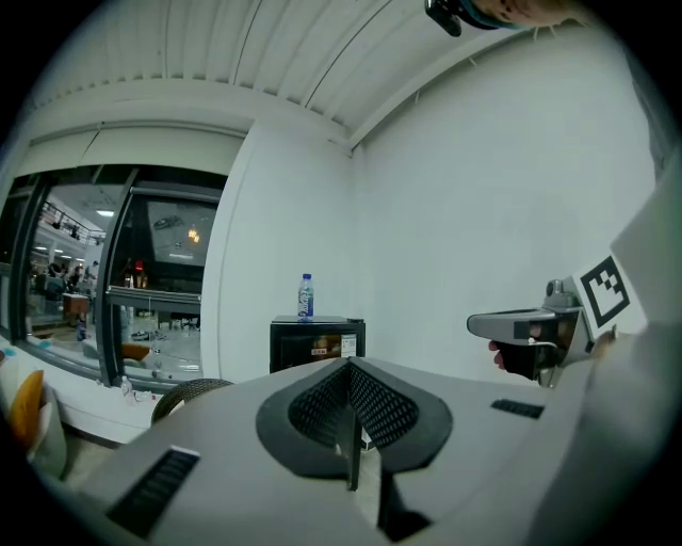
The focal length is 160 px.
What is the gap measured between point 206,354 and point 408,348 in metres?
1.151

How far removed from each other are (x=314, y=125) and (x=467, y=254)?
1675 millimetres

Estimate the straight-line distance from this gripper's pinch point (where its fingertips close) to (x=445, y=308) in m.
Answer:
0.803

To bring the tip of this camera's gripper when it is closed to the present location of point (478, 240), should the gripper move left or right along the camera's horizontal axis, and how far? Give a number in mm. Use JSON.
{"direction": "right", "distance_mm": 629}

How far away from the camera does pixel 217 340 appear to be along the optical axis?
721mm

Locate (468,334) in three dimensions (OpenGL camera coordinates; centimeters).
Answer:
(57.8, -27.9, -60.9)

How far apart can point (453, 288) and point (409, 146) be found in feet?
3.480

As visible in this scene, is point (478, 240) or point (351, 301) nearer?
point (478, 240)

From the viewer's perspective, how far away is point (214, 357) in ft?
2.261

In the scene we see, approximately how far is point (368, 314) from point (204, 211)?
1493 millimetres

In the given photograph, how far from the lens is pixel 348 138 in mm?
1368

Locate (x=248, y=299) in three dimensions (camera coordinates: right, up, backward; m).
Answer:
(-0.553, -0.147, -0.856)

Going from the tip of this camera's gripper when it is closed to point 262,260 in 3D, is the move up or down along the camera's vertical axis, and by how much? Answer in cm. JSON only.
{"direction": "up", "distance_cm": 13.6}

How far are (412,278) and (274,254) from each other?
0.865 metres

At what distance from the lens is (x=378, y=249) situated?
1.151 metres

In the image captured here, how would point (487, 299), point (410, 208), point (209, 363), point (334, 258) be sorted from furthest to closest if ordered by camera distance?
point (334, 258), point (410, 208), point (209, 363), point (487, 299)

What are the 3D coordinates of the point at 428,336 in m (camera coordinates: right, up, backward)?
(0.459, -0.335, -0.772)

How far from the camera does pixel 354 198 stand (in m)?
1.384

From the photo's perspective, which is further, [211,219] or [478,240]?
[211,219]

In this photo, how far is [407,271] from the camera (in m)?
0.937

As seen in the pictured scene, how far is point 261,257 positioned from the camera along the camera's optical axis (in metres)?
0.929

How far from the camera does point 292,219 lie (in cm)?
106.9

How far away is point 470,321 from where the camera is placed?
6.78 inches

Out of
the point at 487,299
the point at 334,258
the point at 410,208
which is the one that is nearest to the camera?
the point at 487,299

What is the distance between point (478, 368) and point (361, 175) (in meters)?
1.627

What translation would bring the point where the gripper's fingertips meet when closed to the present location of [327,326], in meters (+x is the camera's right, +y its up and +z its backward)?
(-0.070, -0.157, -0.511)
